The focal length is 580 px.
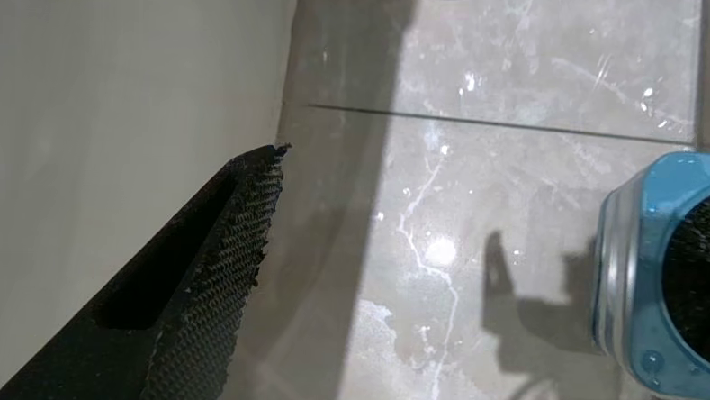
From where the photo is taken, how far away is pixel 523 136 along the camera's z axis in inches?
16.20

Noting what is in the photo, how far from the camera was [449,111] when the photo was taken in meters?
0.426

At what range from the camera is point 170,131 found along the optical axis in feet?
1.082

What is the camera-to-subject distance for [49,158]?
24.6 centimetres

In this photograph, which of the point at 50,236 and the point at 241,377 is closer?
the point at 50,236

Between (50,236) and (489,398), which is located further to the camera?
(489,398)

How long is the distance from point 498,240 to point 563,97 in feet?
0.378

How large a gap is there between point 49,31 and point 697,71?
38.9 cm

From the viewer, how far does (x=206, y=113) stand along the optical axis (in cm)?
36.2

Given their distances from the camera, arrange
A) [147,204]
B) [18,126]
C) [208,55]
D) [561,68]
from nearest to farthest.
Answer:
[18,126]
[147,204]
[208,55]
[561,68]

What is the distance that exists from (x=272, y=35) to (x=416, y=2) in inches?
4.35

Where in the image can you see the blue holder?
(638, 237)

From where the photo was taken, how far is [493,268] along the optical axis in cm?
40.6

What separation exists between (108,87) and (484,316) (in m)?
0.273

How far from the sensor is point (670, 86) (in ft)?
1.272

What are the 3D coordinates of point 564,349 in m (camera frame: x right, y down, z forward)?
(0.146, 0.104, 0.388)

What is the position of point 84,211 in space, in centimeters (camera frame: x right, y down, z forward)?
(-11.5, 0.5, 26.9)

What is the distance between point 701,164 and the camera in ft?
0.727
